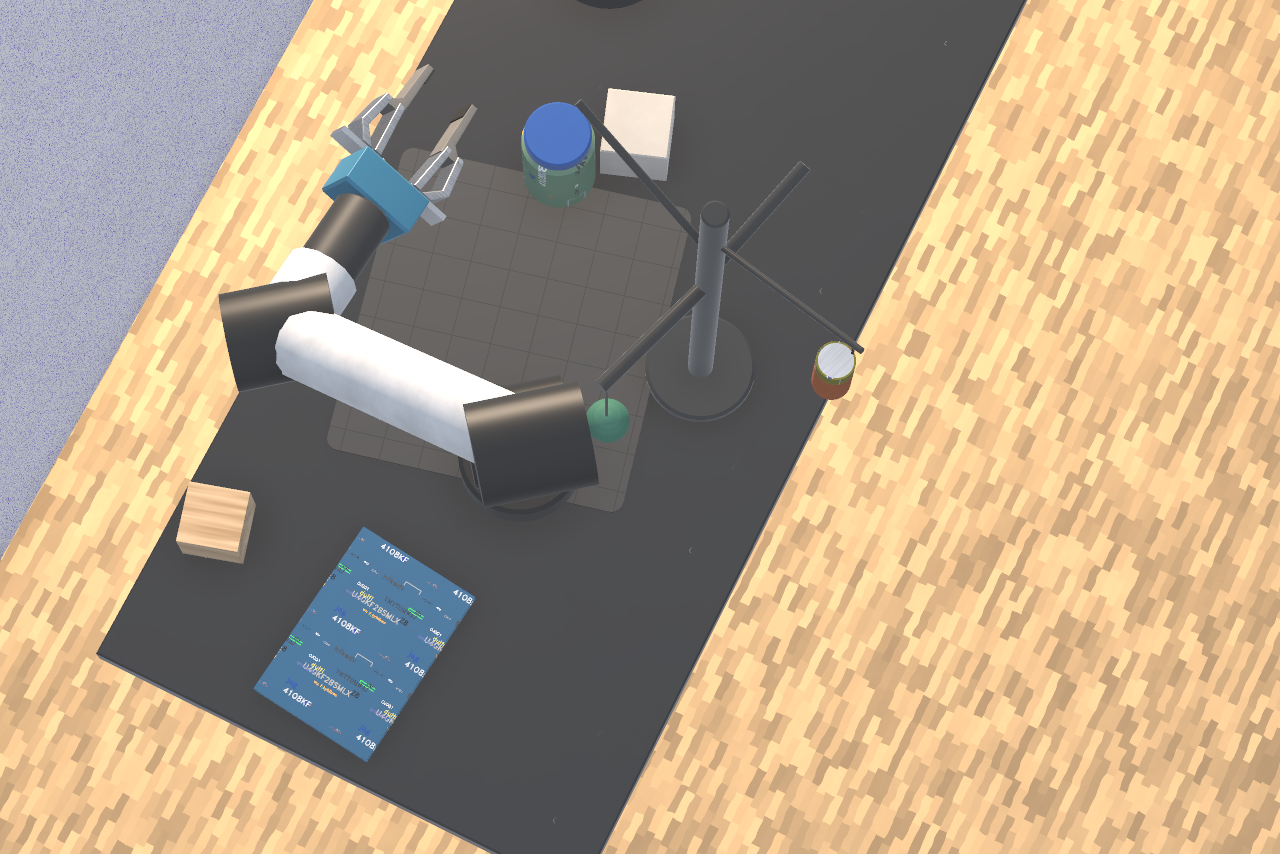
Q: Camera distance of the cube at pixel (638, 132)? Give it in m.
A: That's 3.13 m.
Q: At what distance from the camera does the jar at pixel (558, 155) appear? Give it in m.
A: It's 3.06 m away.
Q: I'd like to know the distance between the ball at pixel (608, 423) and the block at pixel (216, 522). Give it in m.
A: That's roughly 0.38 m.
